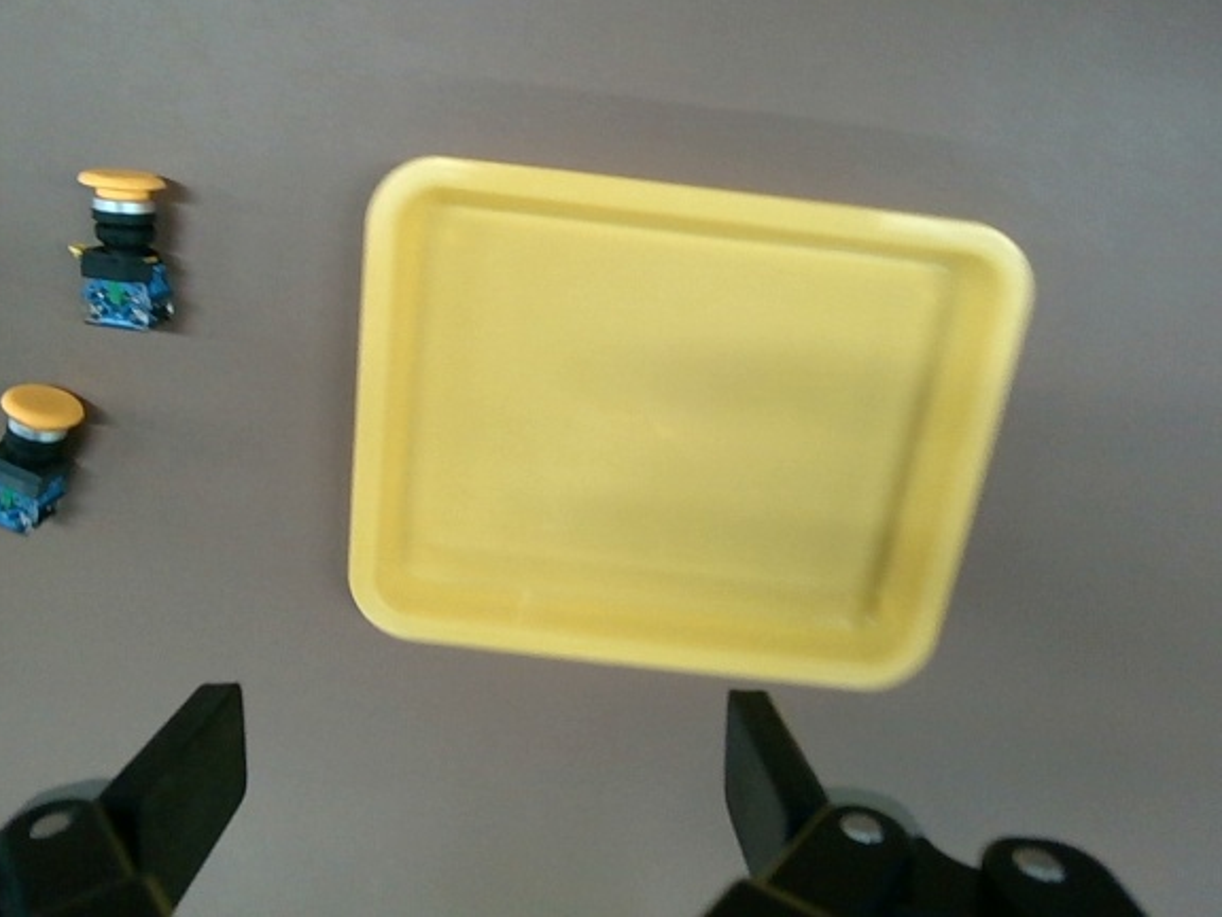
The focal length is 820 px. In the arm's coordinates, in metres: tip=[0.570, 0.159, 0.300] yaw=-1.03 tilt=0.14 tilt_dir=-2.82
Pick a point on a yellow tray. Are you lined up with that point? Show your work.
Yellow tray: at (677, 427)
Going straight down, the gripper lands at: (539, 385)
Gap right in the image: about 0.078 m
Gap up in the image: about -0.024 m
Image right, in the arm's axes = (cos(yaw), sin(yaw)) = (cos(-1.03), sin(-1.03)) = (0.515, -0.857)
Image up, in the arm's axes = (-sin(yaw), cos(yaw)) = (0.857, 0.515)
Move = gap right * image right + gap up * image up = 0.078 * (0.515, -0.857) + (-0.024) * (0.857, 0.515) = (0.020, -0.079) m
Goal = tip + move = (0.570, 0.159) + (0.020, -0.079) = (0.590, 0.080) m
Length of the move = sqrt(0.020^2 + (-0.079)^2) = 0.081 m
Lined up (within 0.02 m)? 0.081 >= 0.02, so no
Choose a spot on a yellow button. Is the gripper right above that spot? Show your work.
Yellow button: at (45, 408)
Going straight down, the gripper lands at: (539, 385)
Gap right in the image: about -0.262 m
Gap up in the image: about -0.005 m
Image right, in the arm's axes = (cos(yaw), sin(yaw)) = (cos(-1.03), sin(-1.03)) = (0.515, -0.857)
Image up, in the arm's axes = (-sin(yaw), cos(yaw)) = (0.857, 0.515)
Move = gap right * image right + gap up * image up = -0.262 * (0.515, -0.857) + (-0.005) * (0.857, 0.515) = (-0.139, 0.222) m
Goal = tip + move = (0.570, 0.159) + (-0.139, 0.222) = (0.431, 0.381) m
Length of the move = sqrt((-0.139)^2 + 0.222^2) = 0.262 m
Lined up (within 0.02 m)? 0.262 >= 0.02, so no
